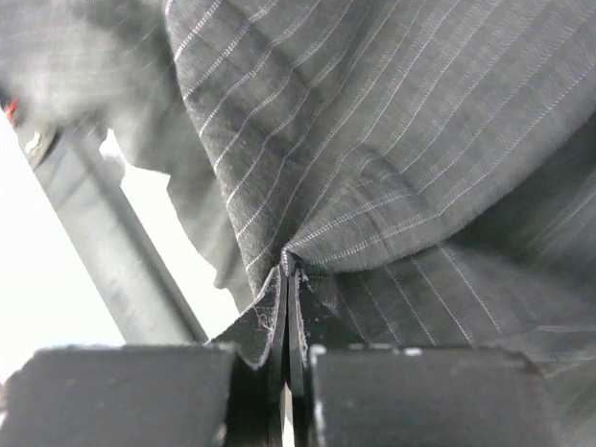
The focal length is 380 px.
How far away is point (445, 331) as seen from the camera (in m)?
0.178

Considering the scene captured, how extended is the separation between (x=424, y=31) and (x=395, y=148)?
57mm

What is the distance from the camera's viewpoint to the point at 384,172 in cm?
18.5

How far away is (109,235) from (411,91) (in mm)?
333

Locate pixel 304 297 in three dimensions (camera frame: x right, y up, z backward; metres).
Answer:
(0.002, -0.022, -0.109)

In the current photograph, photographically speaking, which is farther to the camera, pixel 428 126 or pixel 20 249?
pixel 20 249

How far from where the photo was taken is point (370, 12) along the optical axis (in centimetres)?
19.2

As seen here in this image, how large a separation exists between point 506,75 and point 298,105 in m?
0.097

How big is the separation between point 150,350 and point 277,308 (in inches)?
2.70

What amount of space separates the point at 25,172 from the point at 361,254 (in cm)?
46.7

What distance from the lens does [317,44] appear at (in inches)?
7.66

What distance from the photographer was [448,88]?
6.92 inches

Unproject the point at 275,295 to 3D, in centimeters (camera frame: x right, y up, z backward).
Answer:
(-0.7, -2.2, -11.2)

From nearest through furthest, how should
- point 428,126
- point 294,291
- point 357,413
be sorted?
point 357,413 < point 294,291 < point 428,126

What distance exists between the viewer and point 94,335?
45.5 centimetres

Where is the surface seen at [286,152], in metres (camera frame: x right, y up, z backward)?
(-0.006, 0.036, -0.193)

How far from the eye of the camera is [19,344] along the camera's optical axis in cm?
60.0

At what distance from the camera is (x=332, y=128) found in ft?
0.662

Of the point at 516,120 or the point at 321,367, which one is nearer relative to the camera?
the point at 321,367

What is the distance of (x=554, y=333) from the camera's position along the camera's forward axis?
7.09 inches

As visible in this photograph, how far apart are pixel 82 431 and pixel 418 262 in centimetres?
17.8

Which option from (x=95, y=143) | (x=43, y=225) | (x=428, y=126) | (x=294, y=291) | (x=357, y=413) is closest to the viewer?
(x=357, y=413)

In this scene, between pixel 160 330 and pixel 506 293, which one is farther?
pixel 160 330
